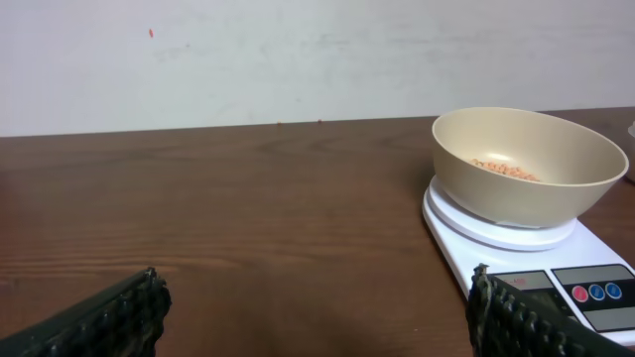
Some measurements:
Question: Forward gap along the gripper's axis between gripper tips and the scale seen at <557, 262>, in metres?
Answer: It's 0.151 m.

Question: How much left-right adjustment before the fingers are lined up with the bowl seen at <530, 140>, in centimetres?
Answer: 24.2 cm to the right, more or less.

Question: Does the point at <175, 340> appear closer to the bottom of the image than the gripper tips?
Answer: Yes.

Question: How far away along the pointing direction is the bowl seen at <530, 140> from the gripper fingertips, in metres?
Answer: That'd be 0.280 m.

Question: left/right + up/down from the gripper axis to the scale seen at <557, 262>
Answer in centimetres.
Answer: It's 21.1 cm to the right and 11.8 cm down in the gripper's frame.

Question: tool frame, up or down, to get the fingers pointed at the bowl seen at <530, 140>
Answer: To aim directly at the bowl seen at <530, 140>, the end effector must shift, in its own frame, down.

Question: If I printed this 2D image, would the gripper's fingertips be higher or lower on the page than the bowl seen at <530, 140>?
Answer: The gripper's fingertips are lower in the 2D image.

